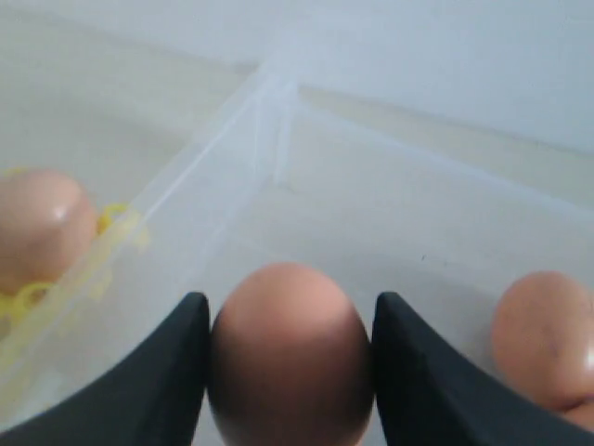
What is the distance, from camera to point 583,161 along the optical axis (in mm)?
313

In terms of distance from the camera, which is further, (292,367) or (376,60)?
(376,60)

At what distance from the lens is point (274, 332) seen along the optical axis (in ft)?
0.34

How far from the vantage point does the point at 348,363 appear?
10.3 cm

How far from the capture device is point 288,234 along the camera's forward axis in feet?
0.80

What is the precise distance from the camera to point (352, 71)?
35.3 cm

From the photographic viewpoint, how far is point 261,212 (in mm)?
254

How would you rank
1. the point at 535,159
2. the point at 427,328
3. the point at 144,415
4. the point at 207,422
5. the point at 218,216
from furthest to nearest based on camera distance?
1. the point at 535,159
2. the point at 218,216
3. the point at 207,422
4. the point at 427,328
5. the point at 144,415

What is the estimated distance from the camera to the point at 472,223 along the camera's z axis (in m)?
0.26

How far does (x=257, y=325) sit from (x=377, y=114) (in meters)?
0.26

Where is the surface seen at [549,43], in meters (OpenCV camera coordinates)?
(0.173, -0.110, 0.315)

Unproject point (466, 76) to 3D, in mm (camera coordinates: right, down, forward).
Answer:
(125, -94, 339)

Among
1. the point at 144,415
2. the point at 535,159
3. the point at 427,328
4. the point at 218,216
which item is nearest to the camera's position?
the point at 144,415

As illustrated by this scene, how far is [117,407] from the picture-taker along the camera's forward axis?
0.227 feet

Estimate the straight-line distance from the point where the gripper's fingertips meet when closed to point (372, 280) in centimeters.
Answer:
11.6

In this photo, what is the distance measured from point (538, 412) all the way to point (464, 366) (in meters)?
0.01

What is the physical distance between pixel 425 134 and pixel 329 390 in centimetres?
25.2

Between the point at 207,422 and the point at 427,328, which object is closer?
the point at 427,328

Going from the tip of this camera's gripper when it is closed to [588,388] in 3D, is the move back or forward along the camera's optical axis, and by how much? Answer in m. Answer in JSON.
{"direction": "forward", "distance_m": 0.046}

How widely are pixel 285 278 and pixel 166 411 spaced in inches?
1.62

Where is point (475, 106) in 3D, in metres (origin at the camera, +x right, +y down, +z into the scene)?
(0.137, -0.074, 0.351)

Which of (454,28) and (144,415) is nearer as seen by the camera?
(144,415)

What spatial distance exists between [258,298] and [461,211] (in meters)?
0.19

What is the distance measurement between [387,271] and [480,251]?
5.6cm

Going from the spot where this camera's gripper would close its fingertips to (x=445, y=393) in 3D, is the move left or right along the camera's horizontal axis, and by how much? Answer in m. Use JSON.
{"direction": "right", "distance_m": 0.025}

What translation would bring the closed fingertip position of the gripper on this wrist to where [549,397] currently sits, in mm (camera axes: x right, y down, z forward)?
(95, 40, 52)

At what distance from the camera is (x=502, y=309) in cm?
19.3
